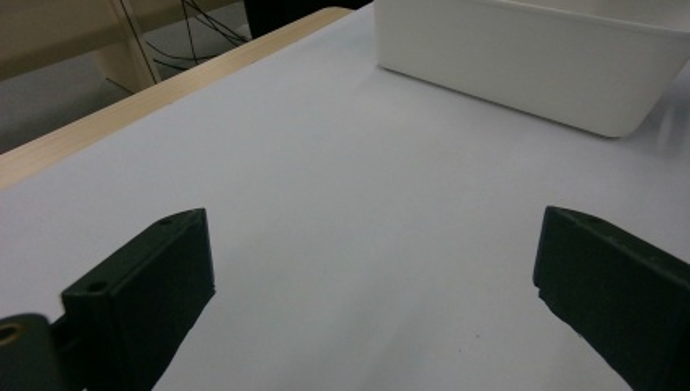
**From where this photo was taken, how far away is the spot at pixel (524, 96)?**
32.6 cm

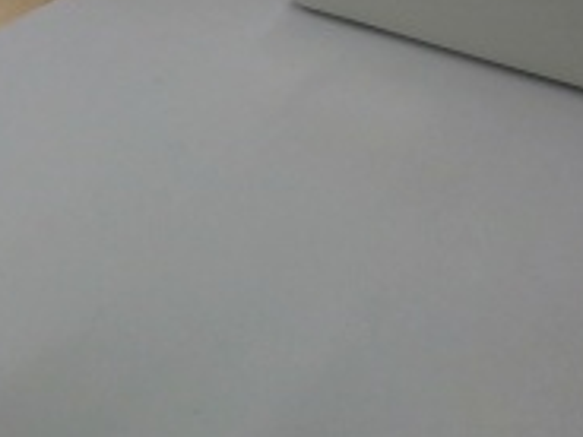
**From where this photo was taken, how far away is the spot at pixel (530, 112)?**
34.9 cm

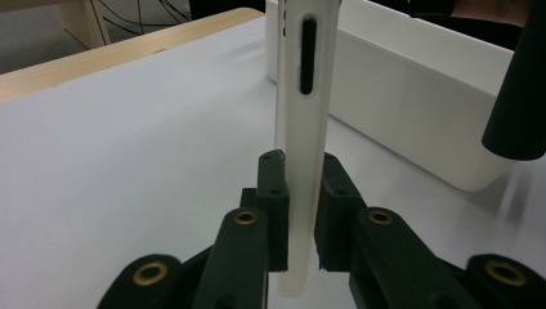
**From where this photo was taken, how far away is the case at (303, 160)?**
7.6 cm

